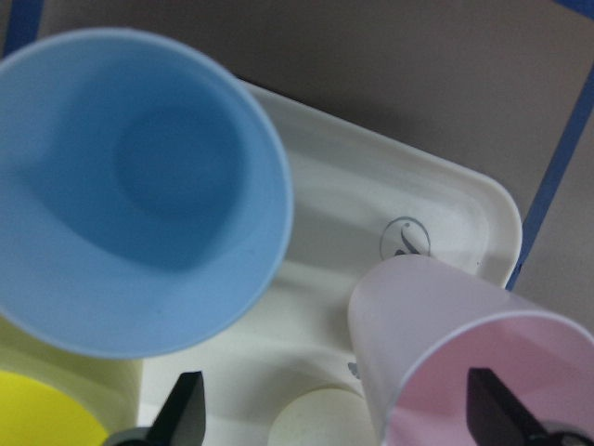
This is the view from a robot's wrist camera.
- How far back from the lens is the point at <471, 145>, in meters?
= 0.198
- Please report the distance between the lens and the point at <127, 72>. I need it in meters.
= 0.118
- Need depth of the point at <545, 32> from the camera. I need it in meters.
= 0.190
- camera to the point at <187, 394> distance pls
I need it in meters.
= 0.116
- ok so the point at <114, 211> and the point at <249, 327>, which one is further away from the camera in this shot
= point at <249, 327>
